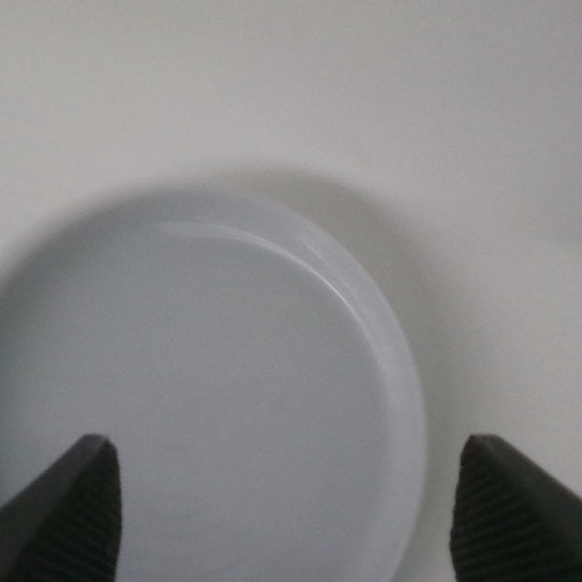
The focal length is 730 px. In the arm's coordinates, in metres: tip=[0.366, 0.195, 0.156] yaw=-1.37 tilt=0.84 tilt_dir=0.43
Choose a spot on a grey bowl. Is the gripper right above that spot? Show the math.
Grey bowl: at (183, 388)
Spot straight below the gripper: (372, 573)
Gap right in the image: about -0.062 m
Gap up in the image: about 0.064 m
Image right, in the arm's axes = (cos(yaw), sin(yaw)) = (cos(-1.37), sin(-1.37)) = (0.199, -0.980)
Image up, in the arm's axes = (-sin(yaw), cos(yaw)) = (0.980, 0.199)
Move = gap right * image right + gap up * image up = -0.062 * (0.199, -0.980) + 0.064 * (0.980, 0.199) = (0.050, 0.073) m
Goal = tip + move = (0.366, 0.195) + (0.050, 0.073) = (0.416, 0.268) m
Length of the move = sqrt(0.050^2 + 0.073^2) = 0.088 m
Lined up (within 0.02 m)? 0.088 >= 0.02, so no
